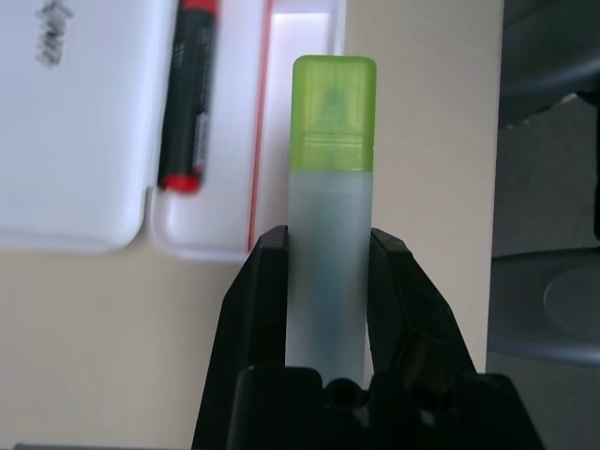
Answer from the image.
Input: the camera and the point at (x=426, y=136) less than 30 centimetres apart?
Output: Yes.
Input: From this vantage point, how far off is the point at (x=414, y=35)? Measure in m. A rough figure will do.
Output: 0.19
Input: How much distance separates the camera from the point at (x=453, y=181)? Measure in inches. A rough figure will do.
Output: 7
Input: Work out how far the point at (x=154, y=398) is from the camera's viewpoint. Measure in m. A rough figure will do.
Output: 0.18
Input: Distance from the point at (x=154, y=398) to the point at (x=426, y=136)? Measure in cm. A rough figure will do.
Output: 18
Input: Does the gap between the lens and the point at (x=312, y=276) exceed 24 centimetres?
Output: No.
